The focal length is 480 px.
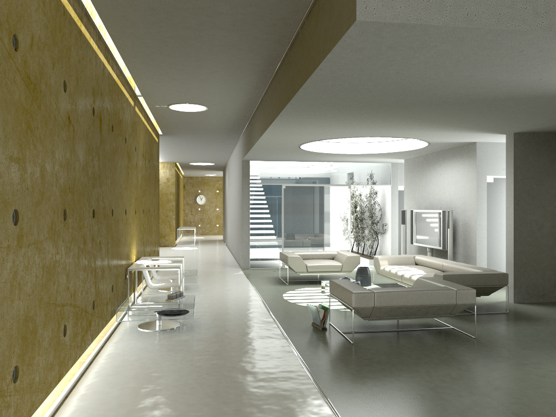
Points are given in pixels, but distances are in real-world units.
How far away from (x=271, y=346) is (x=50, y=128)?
125 inches

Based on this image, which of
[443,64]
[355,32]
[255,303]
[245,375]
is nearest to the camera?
[355,32]

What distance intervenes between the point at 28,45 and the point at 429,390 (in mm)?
3876

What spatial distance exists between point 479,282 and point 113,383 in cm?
508

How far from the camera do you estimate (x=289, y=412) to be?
3.54 metres

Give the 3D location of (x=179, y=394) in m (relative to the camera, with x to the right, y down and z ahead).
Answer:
(-0.80, 1.50, 3.89)

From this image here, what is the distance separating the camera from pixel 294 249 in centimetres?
1215

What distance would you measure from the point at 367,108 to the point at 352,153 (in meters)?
4.72

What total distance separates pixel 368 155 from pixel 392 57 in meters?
7.07

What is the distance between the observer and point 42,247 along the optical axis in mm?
3212

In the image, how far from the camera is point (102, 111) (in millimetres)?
5169

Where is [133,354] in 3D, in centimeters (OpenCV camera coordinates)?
(-148, 150, 494)

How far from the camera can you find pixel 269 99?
7.10 meters

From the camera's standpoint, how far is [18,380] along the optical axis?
2795 millimetres

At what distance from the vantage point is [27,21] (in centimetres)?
294

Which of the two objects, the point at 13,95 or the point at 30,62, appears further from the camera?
the point at 30,62

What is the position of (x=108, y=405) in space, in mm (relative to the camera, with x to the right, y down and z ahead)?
(-1286, 1501, 3661)

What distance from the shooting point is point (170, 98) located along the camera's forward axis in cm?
784

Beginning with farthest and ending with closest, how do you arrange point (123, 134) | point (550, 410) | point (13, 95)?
point (123, 134)
point (550, 410)
point (13, 95)

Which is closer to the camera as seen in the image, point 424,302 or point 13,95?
point 13,95

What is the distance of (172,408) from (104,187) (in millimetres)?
2629

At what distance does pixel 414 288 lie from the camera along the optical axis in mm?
5556

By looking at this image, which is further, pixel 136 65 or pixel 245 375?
pixel 136 65
